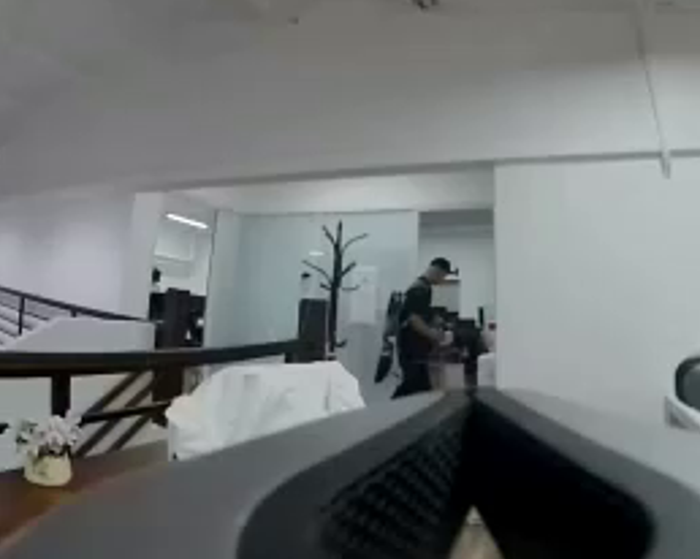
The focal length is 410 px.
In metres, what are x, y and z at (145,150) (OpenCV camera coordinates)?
(-1.992, -1.142, 3.752)

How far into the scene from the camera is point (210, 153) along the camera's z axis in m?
3.350

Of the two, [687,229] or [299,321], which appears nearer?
[687,229]

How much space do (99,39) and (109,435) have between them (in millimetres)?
3757

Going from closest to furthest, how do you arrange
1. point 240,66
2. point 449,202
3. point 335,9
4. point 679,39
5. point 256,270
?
point 679,39
point 335,9
point 240,66
point 449,202
point 256,270

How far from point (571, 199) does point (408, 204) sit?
257.3 centimetres

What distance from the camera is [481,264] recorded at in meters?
5.527

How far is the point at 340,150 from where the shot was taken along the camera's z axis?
9.094ft

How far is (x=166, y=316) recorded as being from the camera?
140.39 inches

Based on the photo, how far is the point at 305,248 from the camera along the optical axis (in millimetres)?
5066

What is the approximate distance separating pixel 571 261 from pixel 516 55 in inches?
55.04

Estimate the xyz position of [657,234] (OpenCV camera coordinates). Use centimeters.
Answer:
(171.7, -19.4, 188.2)

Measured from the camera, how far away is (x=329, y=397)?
848 millimetres

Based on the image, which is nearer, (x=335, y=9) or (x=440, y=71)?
(x=440, y=71)

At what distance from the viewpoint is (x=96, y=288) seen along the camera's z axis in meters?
4.479

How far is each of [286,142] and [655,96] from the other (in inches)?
101.47

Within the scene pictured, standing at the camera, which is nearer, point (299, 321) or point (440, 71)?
point (440, 71)

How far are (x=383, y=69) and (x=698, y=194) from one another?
2.253 m

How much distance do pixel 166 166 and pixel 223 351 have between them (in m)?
2.162

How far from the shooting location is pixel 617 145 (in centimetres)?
193.1

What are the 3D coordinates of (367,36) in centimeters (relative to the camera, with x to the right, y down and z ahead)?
(6.3, -179.5, 273.1)

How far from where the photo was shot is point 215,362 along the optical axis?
7.107ft

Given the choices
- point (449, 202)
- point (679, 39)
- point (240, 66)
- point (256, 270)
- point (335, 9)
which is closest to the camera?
point (679, 39)
